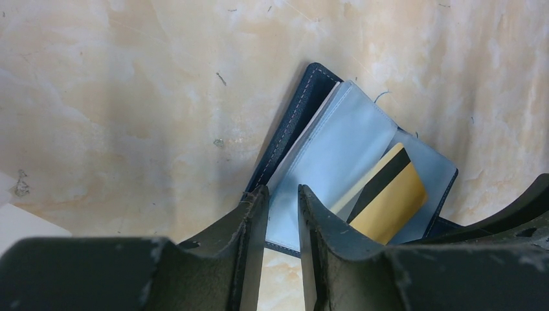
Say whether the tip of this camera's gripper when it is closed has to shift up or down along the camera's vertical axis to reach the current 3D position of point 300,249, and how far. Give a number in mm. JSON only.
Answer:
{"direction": "down", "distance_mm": 29}

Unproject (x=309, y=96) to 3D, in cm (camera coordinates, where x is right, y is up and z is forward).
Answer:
(1.5, 2.9, 13.7)

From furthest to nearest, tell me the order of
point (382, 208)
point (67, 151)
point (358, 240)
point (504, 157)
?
point (504, 157)
point (382, 208)
point (67, 151)
point (358, 240)

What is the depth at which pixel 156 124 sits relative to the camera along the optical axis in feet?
0.374

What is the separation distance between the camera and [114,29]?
0.102 meters

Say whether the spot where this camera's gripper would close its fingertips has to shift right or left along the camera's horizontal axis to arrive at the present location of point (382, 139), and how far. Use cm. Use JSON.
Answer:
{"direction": "right", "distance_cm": 5.9}

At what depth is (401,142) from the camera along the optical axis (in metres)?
0.168

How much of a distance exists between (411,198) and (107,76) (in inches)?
7.03

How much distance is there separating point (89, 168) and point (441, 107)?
0.199 m

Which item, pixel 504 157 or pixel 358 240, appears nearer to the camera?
pixel 358 240

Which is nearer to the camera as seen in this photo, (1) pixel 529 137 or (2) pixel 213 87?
(2) pixel 213 87

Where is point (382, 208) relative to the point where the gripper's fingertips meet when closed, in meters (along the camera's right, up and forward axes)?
(0.064, -0.013, 0.023)

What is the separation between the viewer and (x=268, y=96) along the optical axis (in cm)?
13.2

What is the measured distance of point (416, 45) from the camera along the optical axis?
0.538 ft

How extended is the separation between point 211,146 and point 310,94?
0.176 feet

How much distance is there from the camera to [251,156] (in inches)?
5.28

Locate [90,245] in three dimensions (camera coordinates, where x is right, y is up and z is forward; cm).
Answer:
(-2.3, -1.1, 3.3)

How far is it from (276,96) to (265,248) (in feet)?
0.256

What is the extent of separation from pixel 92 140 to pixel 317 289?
3.81 inches

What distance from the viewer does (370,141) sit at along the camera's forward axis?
15.6 centimetres

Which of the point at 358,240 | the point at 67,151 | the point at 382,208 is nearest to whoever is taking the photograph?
the point at 358,240

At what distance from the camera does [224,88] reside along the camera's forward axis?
0.123 metres

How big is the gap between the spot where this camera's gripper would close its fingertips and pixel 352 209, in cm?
4.6

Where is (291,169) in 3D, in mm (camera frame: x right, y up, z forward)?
(6, -7, 138)

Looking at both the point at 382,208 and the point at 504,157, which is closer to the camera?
the point at 382,208

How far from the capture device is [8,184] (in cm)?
9.8
